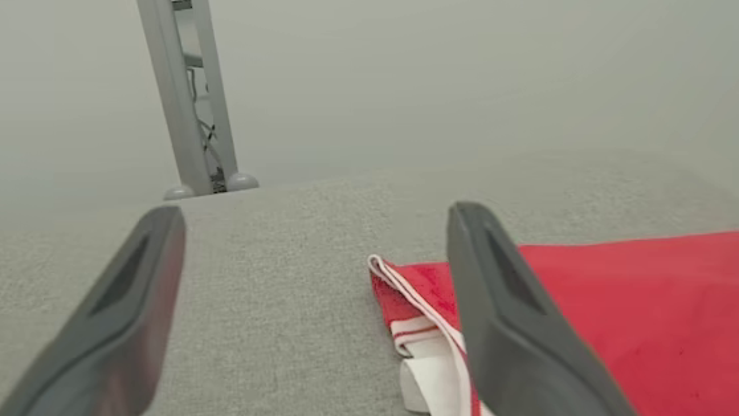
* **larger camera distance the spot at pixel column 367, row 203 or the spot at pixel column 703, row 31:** the spot at pixel column 703, row 31
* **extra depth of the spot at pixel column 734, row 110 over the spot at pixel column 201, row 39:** 4.9 inches
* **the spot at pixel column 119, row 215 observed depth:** 17.8 inches
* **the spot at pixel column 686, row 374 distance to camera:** 10.2 inches
